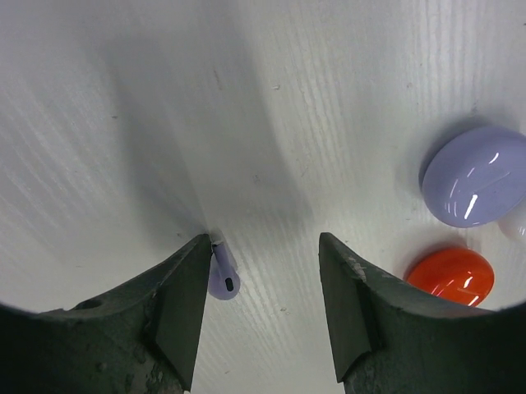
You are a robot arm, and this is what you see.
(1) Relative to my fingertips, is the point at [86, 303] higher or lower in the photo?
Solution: lower
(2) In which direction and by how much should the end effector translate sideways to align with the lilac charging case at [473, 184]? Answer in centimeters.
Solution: right 9.0 centimeters
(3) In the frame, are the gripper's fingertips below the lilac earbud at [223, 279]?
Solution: no
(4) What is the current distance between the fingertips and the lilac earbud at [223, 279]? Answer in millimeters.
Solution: 28 millimeters
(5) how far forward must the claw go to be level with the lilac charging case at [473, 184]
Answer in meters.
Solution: 0.009 meters
